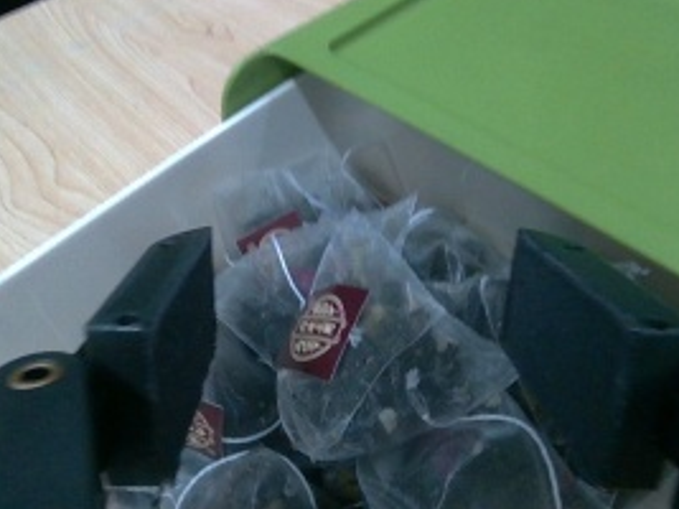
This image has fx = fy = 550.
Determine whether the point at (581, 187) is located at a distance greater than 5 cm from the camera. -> Yes.
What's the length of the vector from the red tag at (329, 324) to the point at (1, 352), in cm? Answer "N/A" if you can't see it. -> 8.6 cm.
